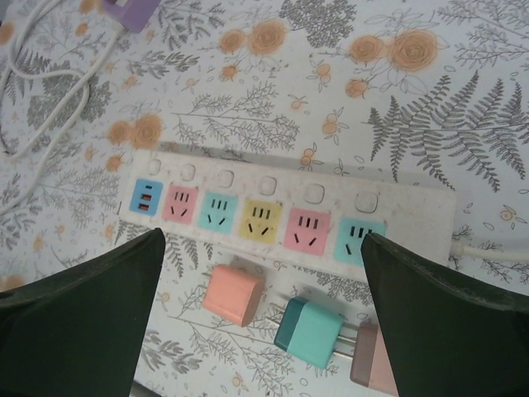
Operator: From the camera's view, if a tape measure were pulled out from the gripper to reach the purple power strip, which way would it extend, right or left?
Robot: Left
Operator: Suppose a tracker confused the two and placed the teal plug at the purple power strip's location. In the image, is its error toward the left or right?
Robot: Left
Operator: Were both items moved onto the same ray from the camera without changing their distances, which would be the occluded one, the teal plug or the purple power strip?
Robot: The purple power strip
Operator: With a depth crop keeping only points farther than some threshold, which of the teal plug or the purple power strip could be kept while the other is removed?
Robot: The purple power strip
